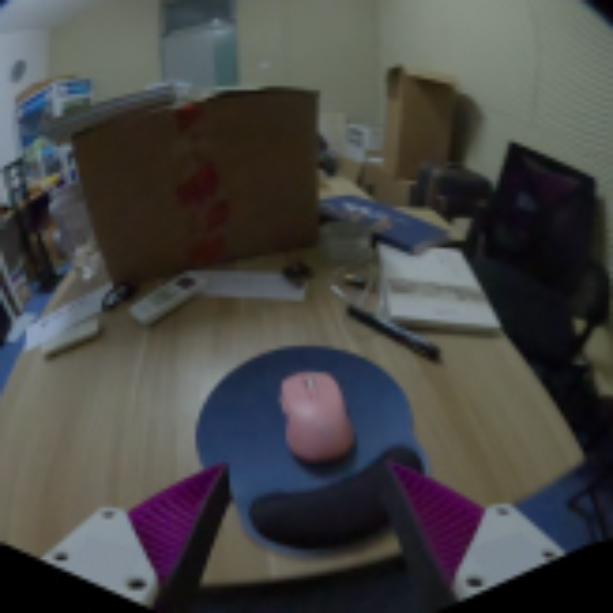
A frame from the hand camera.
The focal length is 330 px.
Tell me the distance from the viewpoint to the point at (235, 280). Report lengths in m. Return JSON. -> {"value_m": 0.556}
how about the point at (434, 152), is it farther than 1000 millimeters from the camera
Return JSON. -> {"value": true}
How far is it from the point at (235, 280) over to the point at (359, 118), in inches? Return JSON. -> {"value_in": 143.0}
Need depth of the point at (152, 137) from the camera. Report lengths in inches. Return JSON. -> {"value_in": 16.8}
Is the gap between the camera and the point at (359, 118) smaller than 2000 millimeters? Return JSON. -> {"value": false}
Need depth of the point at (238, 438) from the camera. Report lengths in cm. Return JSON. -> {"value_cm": 30.9}
